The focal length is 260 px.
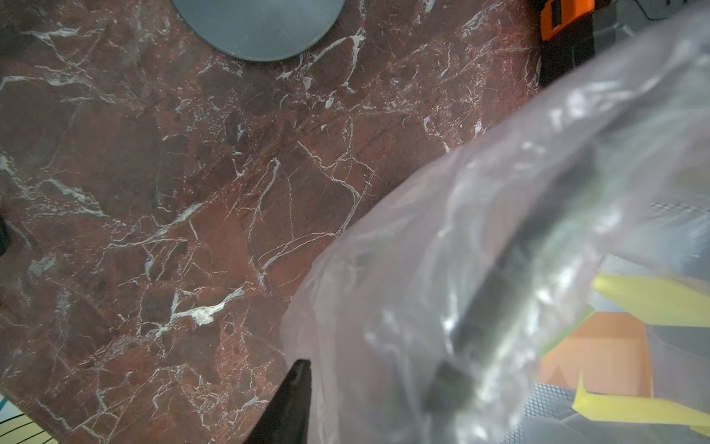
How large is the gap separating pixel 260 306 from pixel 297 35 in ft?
0.955

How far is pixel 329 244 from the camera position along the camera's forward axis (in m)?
0.309

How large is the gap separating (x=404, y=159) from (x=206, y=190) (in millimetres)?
232

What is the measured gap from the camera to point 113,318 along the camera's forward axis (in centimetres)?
29.8

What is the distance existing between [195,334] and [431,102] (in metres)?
0.381

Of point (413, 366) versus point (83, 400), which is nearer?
point (413, 366)

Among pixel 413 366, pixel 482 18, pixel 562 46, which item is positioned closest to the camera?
pixel 413 366

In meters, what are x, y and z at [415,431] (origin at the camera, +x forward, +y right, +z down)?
(0.073, 0.017, 0.055)

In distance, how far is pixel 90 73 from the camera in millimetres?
277

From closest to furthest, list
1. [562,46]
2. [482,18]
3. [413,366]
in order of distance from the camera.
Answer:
1. [413,366]
2. [562,46]
3. [482,18]

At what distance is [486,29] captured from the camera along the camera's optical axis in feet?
0.992

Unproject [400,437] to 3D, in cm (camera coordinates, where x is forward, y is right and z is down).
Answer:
(7.9, 1.4, 6.2)

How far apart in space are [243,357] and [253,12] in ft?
1.195

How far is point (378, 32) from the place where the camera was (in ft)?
0.966

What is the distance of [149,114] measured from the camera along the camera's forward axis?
0.284 m

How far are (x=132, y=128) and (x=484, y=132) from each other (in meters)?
0.403

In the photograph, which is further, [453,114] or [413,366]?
[453,114]

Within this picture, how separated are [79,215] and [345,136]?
0.310 m

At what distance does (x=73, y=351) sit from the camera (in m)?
0.298

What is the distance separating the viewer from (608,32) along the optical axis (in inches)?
9.28

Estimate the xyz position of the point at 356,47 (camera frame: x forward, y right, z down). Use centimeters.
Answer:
(29.4, 0.2, -18.6)

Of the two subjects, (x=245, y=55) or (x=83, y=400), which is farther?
(x=83, y=400)

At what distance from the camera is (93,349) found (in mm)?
300
